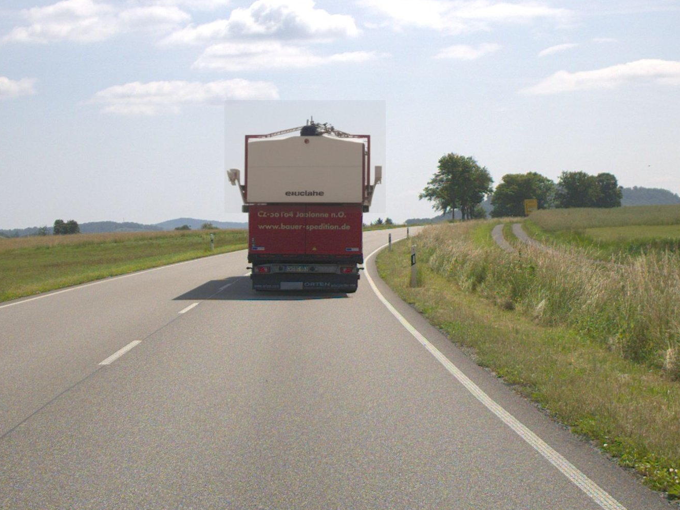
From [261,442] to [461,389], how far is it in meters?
4.65

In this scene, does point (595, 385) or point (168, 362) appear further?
point (168, 362)

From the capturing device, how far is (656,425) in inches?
527

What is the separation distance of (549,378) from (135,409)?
4647mm

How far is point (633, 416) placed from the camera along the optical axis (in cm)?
1377

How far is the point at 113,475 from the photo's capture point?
35.0 feet

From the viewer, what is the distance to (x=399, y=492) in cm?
1011

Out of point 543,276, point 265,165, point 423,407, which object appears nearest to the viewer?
point 423,407

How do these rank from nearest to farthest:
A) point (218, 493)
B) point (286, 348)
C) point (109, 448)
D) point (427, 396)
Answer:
point (218, 493) → point (109, 448) → point (427, 396) → point (286, 348)

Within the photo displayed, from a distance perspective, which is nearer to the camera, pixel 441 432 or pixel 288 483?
pixel 288 483

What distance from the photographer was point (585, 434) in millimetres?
13311

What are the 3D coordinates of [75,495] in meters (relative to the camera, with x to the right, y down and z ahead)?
(-1.49, 1.35, 9.88)

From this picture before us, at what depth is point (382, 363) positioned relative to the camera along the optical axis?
19808mm

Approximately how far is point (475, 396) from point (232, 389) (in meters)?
2.25

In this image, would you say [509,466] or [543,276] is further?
[543,276]

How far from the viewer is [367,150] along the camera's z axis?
38273 mm

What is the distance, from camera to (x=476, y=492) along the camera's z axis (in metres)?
10.2

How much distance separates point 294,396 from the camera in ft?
52.0

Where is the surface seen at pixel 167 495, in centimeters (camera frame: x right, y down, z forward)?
(-99, 137, 1004)

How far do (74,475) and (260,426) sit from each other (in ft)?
9.54

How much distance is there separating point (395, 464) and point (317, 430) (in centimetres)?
189

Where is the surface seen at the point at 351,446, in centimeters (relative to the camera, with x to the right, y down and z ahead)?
(8, 132, 1228)

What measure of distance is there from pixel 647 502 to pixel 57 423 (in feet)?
17.4
